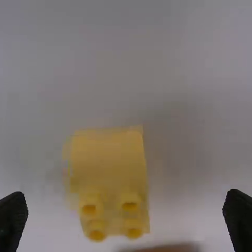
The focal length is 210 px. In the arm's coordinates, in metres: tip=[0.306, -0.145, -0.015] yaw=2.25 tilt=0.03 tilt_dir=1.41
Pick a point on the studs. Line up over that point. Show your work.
Studs: at (130, 205)
Going straight down, the gripper lands at: (126, 202)
Offset right in the image ≈ 0.002 m
Offset up in the image ≈ 0.004 m
Image right, in the arm's axes = (cos(yaw), sin(yaw)) = (cos(2.25), sin(2.25)) = (-0.628, 0.778)
Image up, in the arm's axes = (-sin(yaw), cos(yaw)) = (-0.778, -0.628)
Move = offset right · image right + offset up · image up = 0.002 · (-0.628, 0.778) + 0.004 · (-0.778, -0.628) = (-0.004, -0.001) m
New position = tip + move = (0.306, -0.145) + (-0.004, -0.001) = (0.302, -0.146) m
Length of the move = √((-0.004)² + (-0.001)²) = 0.004 m
Lined up to begin with (within 0.02 m)? 0.004 < 0.02, so yes
